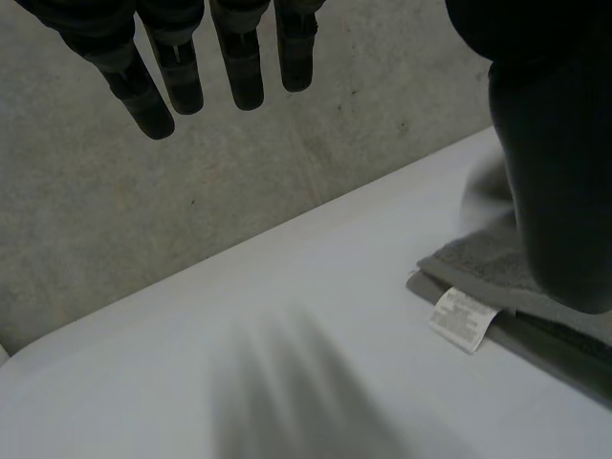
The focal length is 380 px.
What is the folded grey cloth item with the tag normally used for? drying or wiping things
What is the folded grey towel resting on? The towel is resting on a smooth white surface.
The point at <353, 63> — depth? ~676 mm
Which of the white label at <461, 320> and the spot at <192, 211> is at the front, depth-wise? the white label
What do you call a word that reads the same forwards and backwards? a palindrome
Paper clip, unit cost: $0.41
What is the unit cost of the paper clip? $0.41
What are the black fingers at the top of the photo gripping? nothing that can be seen
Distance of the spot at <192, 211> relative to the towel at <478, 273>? ~483 mm
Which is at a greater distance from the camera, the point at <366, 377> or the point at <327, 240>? the point at <327, 240>
